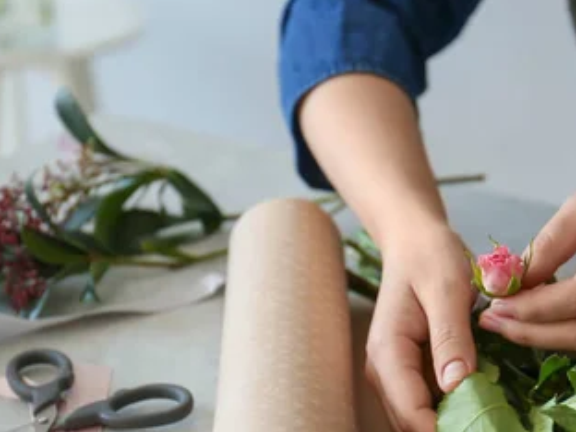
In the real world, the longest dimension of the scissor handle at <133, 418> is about 0.09 metres.
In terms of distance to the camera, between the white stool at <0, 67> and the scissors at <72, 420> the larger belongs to the white stool.
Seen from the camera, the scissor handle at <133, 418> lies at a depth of 1.28 metres.
